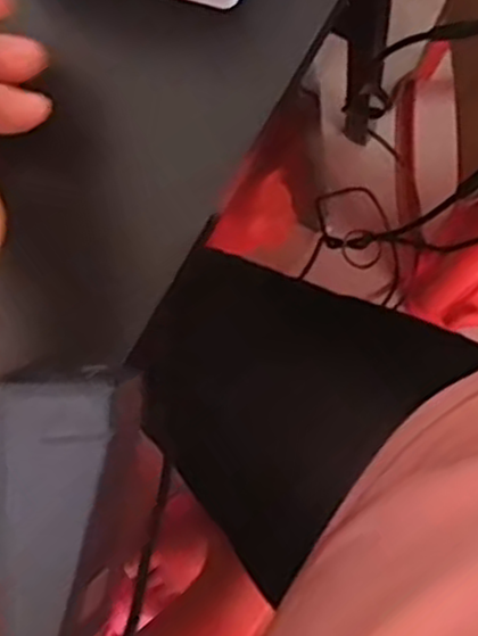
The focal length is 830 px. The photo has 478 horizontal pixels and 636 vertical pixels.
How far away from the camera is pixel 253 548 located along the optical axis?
1.827ft

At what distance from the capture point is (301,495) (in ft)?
1.847

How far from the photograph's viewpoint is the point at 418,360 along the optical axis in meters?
0.560

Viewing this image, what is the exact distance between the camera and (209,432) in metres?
0.564

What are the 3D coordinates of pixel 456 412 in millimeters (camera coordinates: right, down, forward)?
(120, 51, 459)

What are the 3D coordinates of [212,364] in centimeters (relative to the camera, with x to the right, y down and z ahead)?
(-1.7, 2.9, 56.9)

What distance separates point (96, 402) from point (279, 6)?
0.619 ft

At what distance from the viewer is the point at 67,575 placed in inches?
8.15

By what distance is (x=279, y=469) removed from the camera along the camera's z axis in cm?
56.5

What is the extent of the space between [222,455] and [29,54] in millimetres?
344

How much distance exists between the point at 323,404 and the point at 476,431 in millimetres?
146

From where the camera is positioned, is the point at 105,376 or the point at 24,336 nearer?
the point at 105,376

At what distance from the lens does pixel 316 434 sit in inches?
22.36

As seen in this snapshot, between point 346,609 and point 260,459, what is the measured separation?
0.230 m

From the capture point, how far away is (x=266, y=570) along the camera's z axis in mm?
556

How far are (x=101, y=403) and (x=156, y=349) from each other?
360mm

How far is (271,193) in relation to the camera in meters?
0.859

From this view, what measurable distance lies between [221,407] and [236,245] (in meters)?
0.368

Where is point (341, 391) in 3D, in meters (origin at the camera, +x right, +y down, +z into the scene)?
(0.070, 0.048, 0.568)
